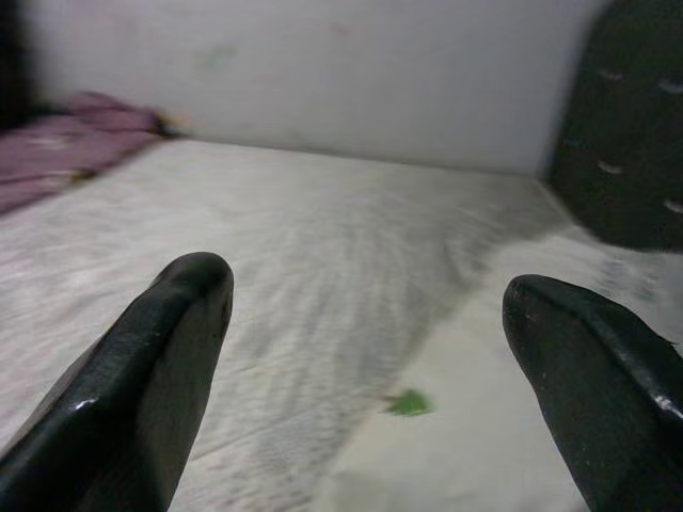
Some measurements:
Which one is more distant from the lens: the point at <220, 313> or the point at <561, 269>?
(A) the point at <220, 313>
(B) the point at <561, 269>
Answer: B
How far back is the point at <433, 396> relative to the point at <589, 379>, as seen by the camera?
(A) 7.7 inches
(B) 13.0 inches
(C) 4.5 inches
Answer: B
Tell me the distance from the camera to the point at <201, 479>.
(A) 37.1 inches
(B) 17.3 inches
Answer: B
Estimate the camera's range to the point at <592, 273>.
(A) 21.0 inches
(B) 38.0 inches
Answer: A
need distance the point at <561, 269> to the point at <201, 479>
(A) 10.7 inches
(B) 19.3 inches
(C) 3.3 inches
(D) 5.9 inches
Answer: B
